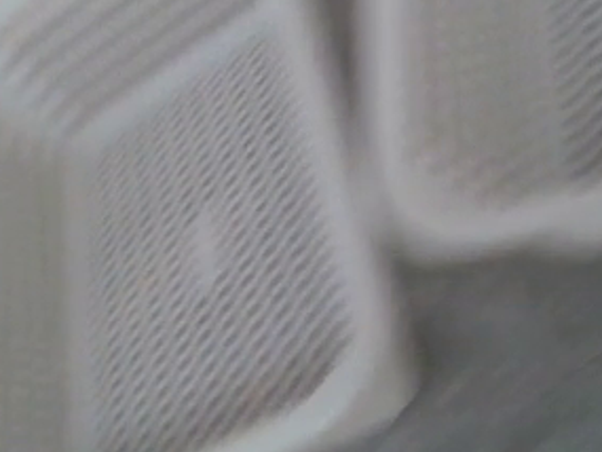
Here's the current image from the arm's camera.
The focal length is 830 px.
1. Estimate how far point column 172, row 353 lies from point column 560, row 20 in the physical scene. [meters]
0.257 meters.
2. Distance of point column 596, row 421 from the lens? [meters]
0.304 meters.
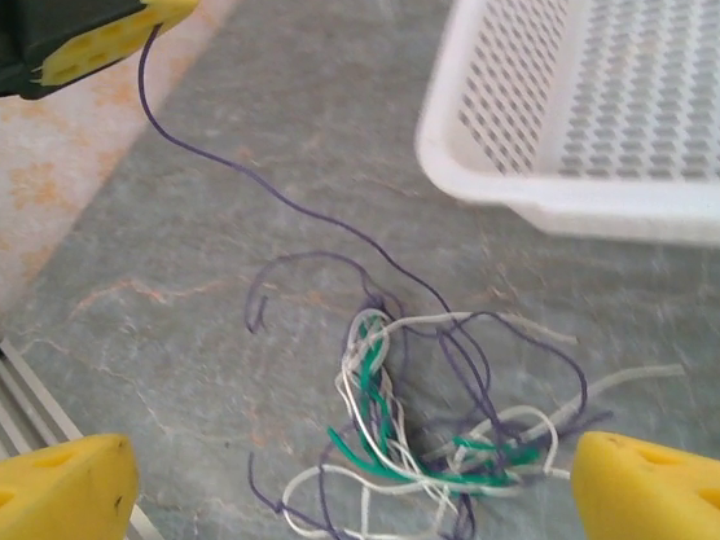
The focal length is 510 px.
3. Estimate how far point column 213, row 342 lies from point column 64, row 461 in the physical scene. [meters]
0.309 meters.
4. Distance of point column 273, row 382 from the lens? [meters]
0.342 meters.
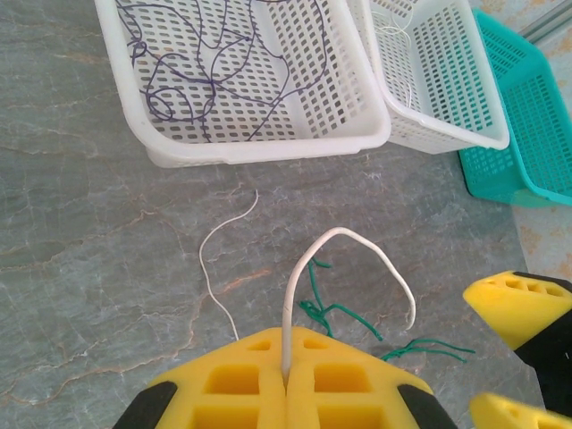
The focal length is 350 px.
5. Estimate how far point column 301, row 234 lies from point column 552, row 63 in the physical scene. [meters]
0.698 meters.
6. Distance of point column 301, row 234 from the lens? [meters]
0.399 meters.
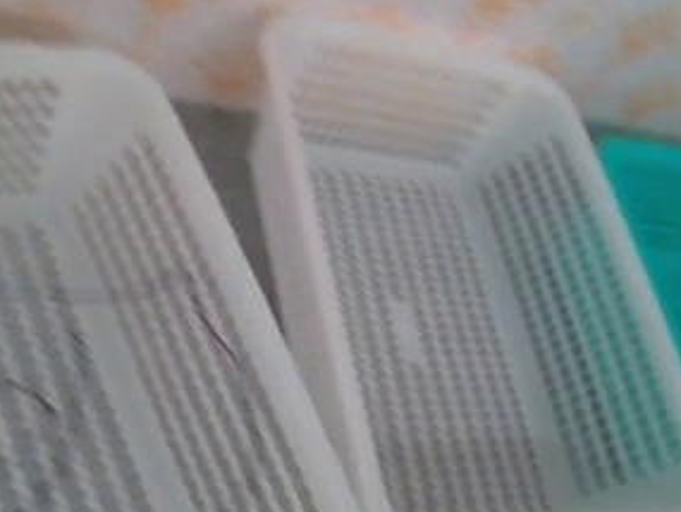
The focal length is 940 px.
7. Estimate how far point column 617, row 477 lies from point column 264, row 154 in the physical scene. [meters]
0.309 meters.
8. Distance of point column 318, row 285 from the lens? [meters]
0.487 meters.
